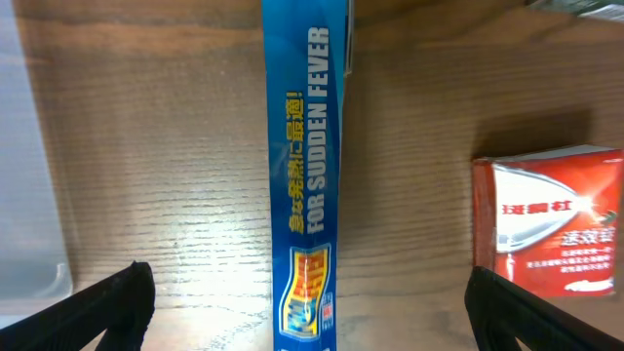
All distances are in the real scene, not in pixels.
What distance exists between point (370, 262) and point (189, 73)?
168 millimetres

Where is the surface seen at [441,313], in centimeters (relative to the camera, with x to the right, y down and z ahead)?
(9.6, 10.1, 22.8)

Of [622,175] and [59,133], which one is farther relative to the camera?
[59,133]

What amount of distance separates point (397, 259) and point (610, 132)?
0.518 ft

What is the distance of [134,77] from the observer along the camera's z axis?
18.6 centimetres

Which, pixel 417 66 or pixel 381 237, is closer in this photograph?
pixel 417 66

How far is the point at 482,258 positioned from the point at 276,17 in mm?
196

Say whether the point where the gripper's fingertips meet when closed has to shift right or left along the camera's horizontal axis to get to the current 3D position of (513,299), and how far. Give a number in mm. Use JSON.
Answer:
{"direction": "right", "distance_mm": 48}

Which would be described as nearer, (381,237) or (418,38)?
(418,38)

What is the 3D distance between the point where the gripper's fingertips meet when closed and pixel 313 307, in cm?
1.3

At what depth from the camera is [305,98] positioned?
0.089 metres

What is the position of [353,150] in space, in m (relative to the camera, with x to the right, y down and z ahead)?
(0.028, -0.015, 0.199)

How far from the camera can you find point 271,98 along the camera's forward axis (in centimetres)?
9.0

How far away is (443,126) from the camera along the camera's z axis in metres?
0.197

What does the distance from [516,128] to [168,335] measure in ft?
0.907

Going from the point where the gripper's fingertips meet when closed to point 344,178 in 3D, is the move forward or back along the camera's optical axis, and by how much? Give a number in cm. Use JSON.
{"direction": "forward", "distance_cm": 10.8}

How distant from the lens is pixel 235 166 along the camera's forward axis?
19.9 cm

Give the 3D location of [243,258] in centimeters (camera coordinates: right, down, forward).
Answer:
(-4.5, 5.7, 21.4)

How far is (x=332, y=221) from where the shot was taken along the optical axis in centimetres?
10.1

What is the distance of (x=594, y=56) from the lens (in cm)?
18.9

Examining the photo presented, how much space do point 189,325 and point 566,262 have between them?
245 mm

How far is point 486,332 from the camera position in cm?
8.5

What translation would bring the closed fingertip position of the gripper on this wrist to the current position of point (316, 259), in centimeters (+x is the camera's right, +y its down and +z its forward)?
(0.2, -0.8, 0.5)

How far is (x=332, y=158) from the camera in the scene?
96 mm

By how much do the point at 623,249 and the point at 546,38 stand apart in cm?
15.7
